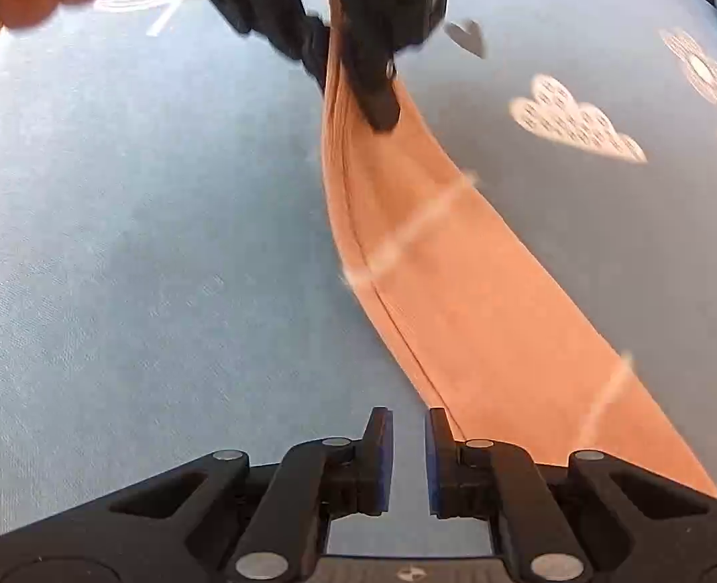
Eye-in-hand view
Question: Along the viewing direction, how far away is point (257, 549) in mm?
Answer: approx. 61 millimeters

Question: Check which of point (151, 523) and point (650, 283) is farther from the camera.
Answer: point (650, 283)

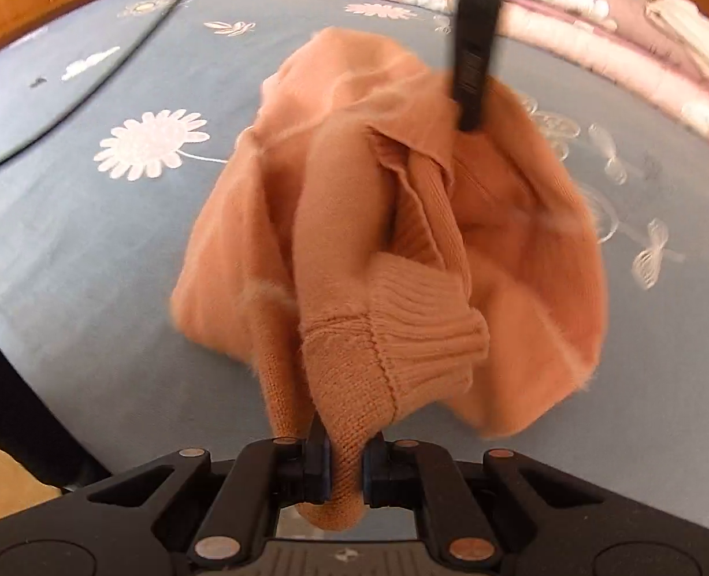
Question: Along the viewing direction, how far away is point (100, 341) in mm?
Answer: approx. 315 millimeters

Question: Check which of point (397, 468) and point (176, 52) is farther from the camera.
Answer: point (176, 52)

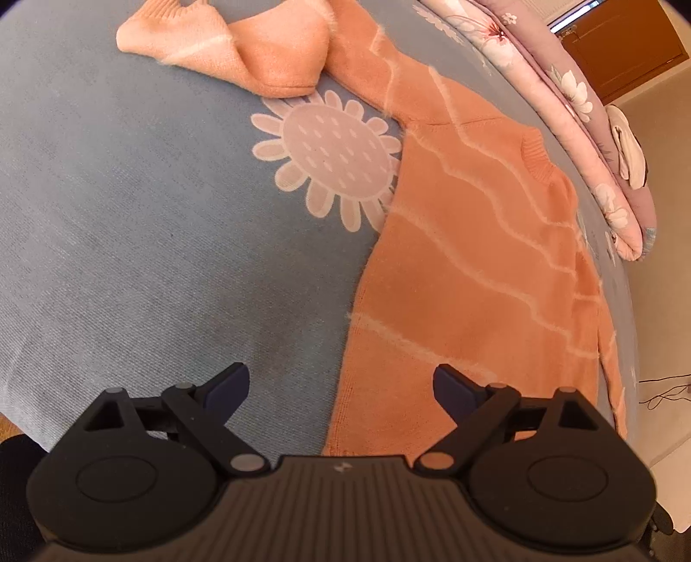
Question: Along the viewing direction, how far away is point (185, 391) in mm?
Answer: approx. 90 millimeters

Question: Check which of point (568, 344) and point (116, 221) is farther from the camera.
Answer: point (568, 344)

